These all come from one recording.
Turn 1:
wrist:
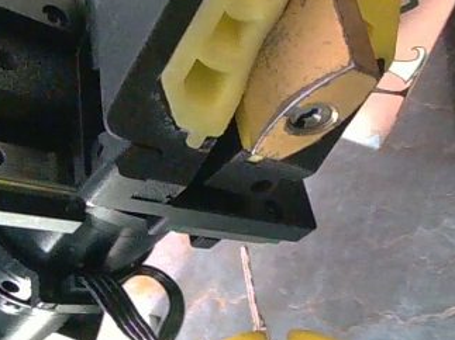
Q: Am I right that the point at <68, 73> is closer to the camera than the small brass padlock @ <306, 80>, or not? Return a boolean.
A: False
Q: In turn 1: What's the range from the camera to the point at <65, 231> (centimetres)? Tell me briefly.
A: Depth: 13.4cm.
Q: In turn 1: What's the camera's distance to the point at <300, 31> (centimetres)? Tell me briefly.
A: Roughly 10.2cm.
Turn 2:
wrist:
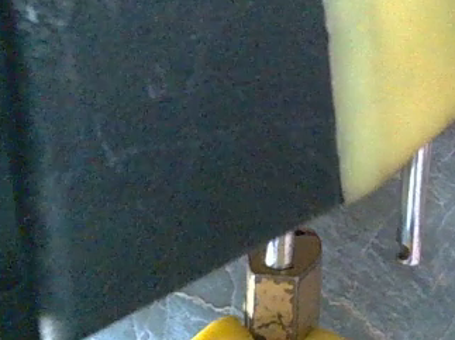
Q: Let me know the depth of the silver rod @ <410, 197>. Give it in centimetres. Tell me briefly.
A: Roughly 9.8cm.
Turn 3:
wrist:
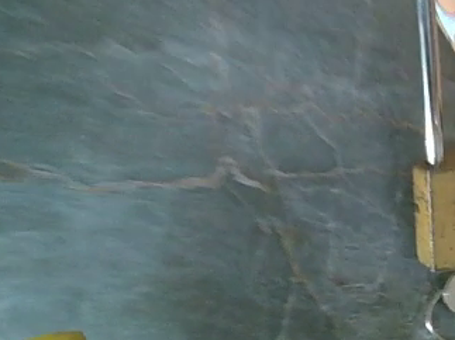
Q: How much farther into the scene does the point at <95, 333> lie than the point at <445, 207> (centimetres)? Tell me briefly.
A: Around 2.5cm, I think.
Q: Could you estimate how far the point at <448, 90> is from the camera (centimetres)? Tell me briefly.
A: Its depth is about 14.1cm.
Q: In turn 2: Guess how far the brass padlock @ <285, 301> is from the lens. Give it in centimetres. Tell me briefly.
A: Roughly 8.7cm from the viewpoint.
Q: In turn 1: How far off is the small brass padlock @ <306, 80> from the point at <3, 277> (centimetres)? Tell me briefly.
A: My estimate is 11.9cm.
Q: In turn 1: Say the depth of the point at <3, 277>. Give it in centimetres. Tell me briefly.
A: Estimated at 17.1cm.
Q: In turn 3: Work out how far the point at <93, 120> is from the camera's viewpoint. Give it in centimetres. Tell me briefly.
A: It's about 15.0cm away.
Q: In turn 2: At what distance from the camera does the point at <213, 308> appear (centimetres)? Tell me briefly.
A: That's 13.6cm.
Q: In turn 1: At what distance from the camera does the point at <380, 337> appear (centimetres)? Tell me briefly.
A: 22.6cm, roughly.
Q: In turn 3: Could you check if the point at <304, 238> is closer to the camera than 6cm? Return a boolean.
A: False
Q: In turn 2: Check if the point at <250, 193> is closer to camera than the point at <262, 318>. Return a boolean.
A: True
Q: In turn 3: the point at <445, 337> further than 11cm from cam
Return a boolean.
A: True
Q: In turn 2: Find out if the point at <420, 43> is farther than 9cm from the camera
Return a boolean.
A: False
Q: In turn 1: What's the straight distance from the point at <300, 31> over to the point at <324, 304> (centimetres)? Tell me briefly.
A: Roughly 20.8cm in a straight line.
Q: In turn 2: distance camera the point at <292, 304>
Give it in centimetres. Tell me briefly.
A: Depth: 8.6cm.
